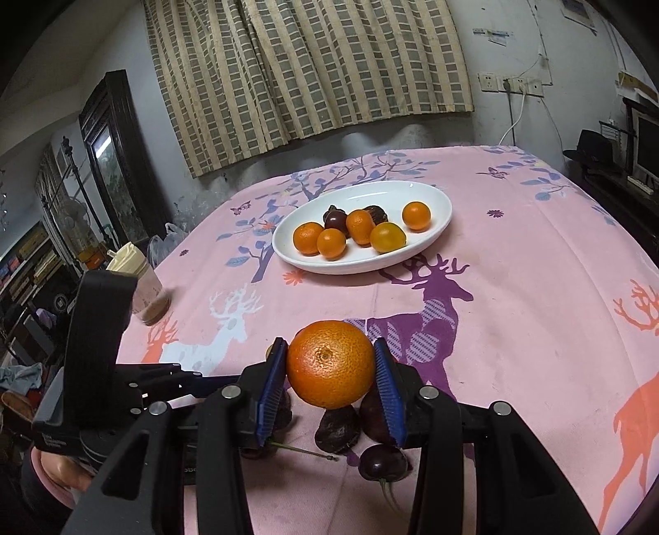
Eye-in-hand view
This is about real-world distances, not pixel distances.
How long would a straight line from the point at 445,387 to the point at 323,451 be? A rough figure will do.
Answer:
~97 mm
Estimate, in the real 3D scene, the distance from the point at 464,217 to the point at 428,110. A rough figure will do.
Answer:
~700 mm
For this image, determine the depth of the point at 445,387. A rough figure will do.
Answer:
~158 mm
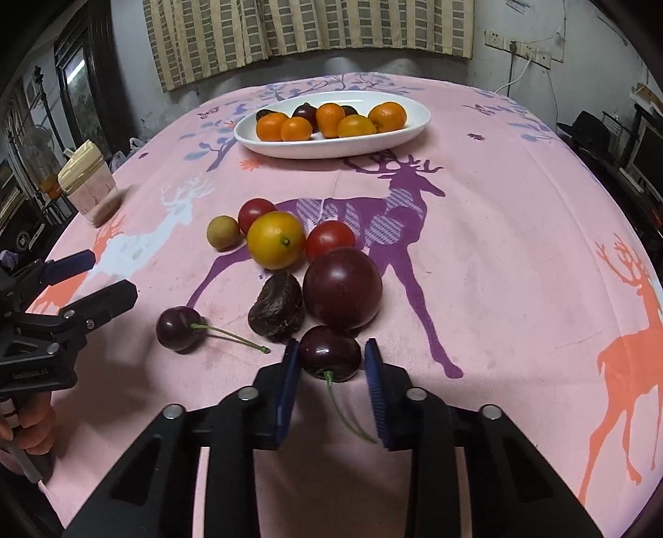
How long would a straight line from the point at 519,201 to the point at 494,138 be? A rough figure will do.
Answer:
~162 mm
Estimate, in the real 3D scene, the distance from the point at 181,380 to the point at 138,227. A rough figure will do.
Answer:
~205 mm
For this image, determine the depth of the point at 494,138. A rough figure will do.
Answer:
~266 mm
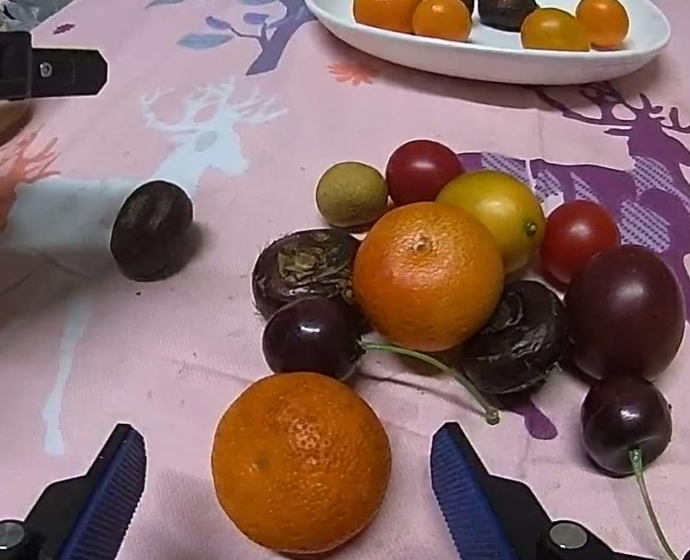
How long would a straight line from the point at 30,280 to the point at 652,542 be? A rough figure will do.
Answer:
~253 mm
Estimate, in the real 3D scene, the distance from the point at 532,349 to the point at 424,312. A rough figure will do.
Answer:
~31 mm
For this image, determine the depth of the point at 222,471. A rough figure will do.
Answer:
~113 mm
